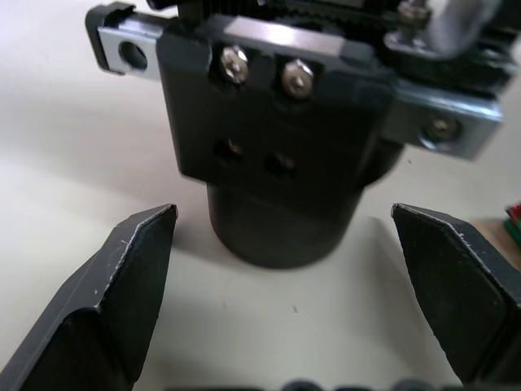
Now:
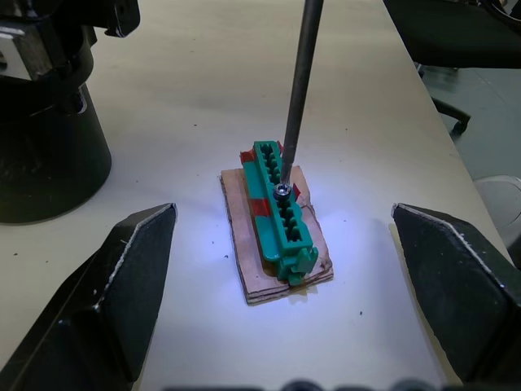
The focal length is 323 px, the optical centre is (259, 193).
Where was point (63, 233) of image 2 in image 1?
[330, 283]
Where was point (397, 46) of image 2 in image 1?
out of view
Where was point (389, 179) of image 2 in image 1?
out of view
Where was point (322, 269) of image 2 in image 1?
moved
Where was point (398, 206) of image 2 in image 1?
on the gripper
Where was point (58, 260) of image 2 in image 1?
[340, 316]
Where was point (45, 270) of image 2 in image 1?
[332, 327]
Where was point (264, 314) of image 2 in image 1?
out of view
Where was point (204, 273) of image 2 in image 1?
hidden
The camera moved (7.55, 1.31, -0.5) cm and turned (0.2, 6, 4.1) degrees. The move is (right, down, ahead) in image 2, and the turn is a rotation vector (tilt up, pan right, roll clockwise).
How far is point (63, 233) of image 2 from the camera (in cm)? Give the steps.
Same point in image 1: (330, 283)
Lens distortion: small
Corrected for the turn = (330, 283) rotated by (-0.2, -6, -4.1) degrees = (301, 279)
Parallax in x = 301 - 63 = 238 px
Pixels from centre = 301 - 259 = 42 px
Depth = (focal length * move right - pixels from centre * move ahead) / parallax = (323 * 7.55 - 42 * (-0.5)) / 238 = (2438.65 - (-21)) / 238 = 2459.65 / 238 = 10.3 cm
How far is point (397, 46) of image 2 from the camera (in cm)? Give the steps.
Same point in image 1: out of view, so can't triangulate
Depth ~ 21.1 cm
